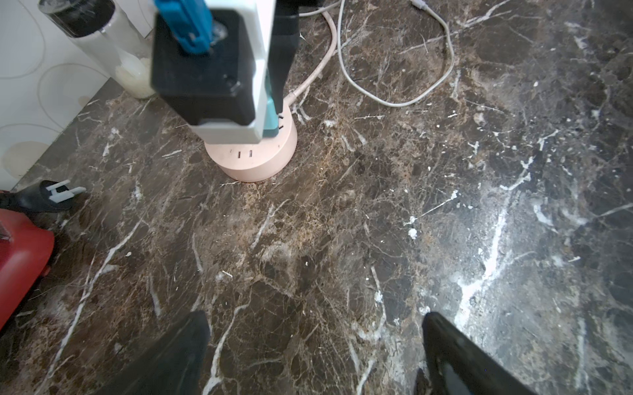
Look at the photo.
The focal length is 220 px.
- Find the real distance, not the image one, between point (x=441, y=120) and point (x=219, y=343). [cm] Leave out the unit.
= 31.1
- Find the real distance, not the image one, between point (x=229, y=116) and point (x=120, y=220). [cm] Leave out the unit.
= 26.3
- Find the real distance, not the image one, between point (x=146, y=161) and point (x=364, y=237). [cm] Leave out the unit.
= 28.2
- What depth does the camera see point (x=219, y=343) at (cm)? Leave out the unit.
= 20.1
